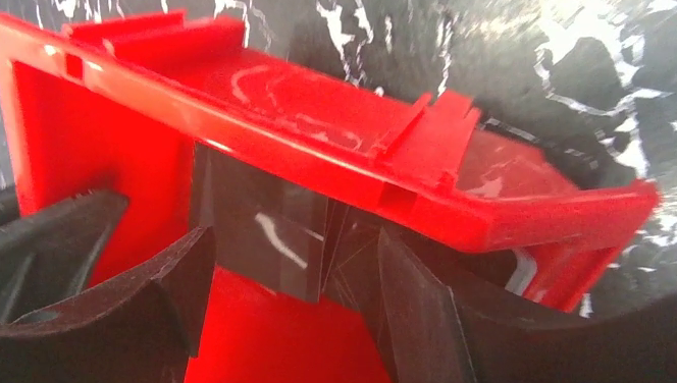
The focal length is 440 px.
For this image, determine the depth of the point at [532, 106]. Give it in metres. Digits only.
0.161
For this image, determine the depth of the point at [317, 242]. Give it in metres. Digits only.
0.176
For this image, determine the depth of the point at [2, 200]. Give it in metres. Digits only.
0.148
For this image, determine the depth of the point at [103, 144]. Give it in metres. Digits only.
0.157
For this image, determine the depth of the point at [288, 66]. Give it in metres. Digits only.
0.157
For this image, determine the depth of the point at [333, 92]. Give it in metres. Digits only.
0.146
